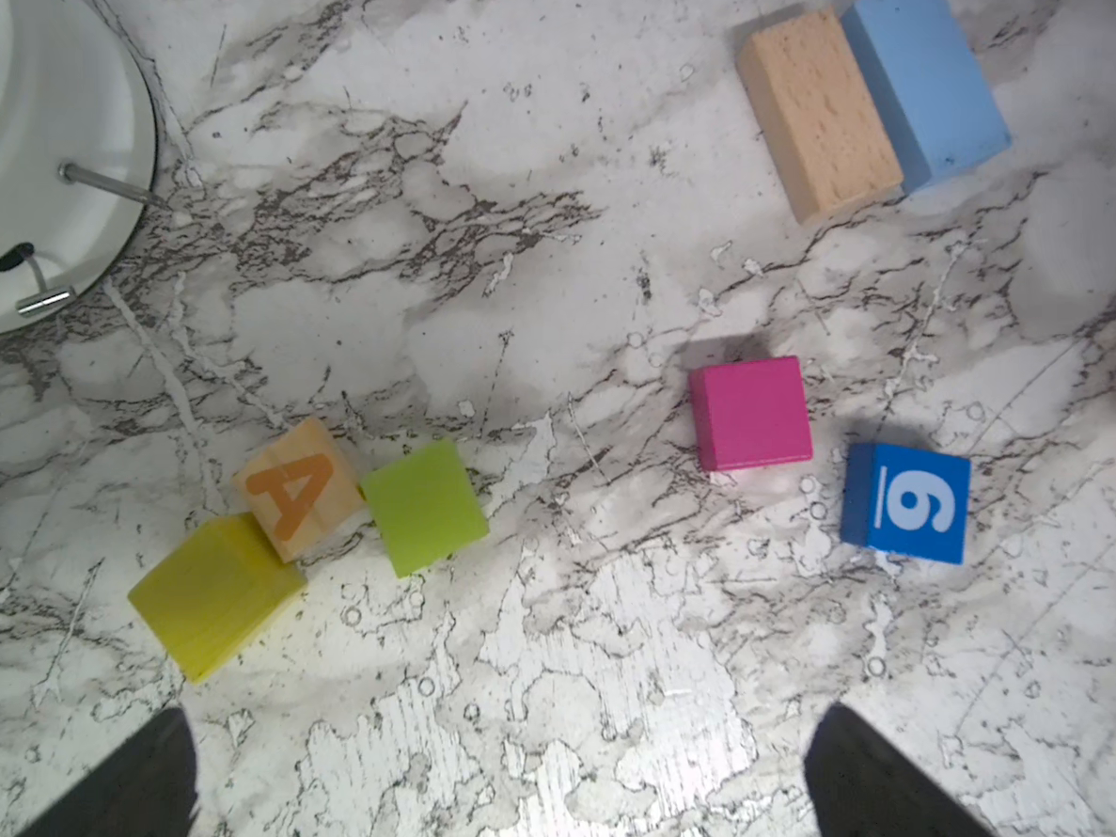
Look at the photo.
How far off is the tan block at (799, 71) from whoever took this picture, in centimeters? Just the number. 20.1
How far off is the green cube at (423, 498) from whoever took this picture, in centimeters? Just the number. 18.8
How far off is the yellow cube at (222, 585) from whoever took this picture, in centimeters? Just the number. 17.1
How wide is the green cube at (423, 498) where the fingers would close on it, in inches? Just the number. 1.2
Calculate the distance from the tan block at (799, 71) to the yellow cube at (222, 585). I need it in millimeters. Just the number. 225
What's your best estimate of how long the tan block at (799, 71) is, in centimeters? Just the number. 5.9
